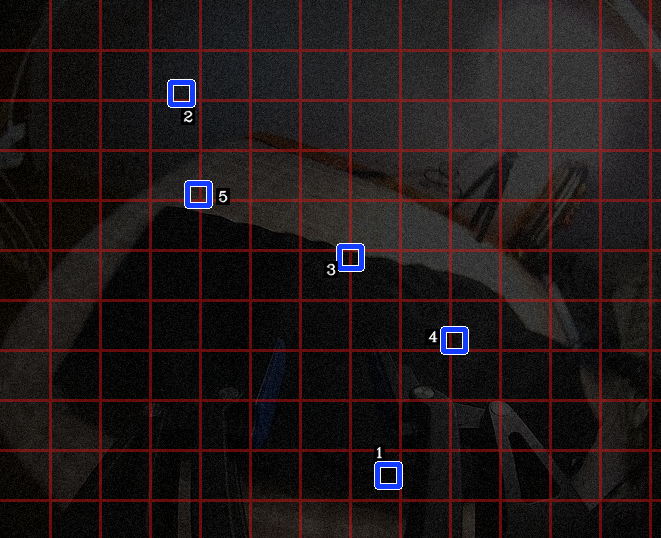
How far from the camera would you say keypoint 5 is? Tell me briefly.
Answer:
Its depth is about 10.5 inches.
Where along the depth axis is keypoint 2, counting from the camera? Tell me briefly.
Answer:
That's 17.6 inches.
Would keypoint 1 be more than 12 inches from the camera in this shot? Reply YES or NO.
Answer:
NO
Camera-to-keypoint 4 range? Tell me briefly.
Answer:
8.8 inches.
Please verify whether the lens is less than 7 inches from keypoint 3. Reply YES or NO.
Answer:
NO
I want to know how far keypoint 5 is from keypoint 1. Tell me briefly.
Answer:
It's about 12.6 inches.
